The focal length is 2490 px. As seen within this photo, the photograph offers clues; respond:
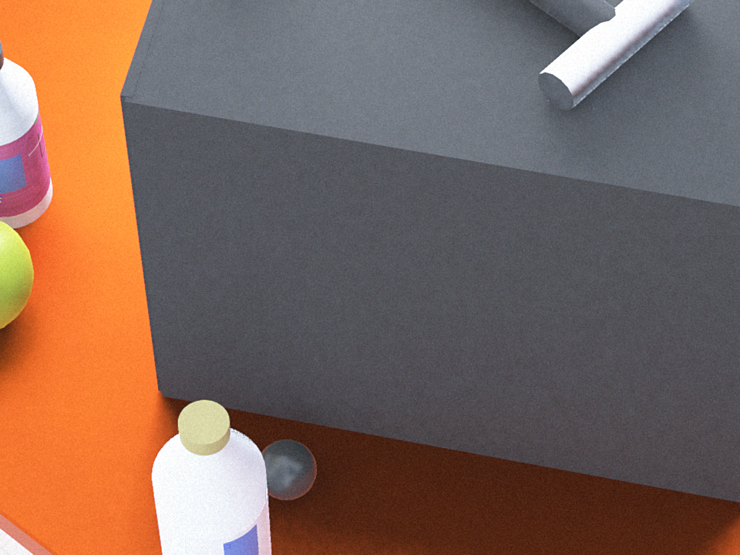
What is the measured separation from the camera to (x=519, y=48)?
1447 mm

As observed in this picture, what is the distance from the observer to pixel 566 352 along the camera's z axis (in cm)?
154.3

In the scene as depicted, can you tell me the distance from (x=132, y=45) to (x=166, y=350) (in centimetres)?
31.6

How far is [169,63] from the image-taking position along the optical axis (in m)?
1.440

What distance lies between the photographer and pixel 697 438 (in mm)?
1594

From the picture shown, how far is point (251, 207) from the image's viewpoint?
4.873 feet

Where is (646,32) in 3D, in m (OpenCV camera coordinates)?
(0.159, -0.141, 1.430)

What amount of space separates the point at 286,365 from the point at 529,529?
193 mm

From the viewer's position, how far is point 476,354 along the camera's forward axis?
1.567 metres

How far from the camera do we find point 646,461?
1630mm

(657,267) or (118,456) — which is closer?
(657,267)

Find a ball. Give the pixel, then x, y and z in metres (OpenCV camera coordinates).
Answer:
(288, 469), at (-0.053, 0.125, 1.619)

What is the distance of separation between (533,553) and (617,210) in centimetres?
30.9

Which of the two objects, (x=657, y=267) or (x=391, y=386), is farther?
(x=391, y=386)

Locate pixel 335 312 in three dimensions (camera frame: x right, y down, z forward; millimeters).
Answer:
(-22, 22, 1561)

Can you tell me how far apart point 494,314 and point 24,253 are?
354mm

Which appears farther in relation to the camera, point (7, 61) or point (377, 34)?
point (7, 61)

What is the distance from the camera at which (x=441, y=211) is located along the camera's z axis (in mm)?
1448
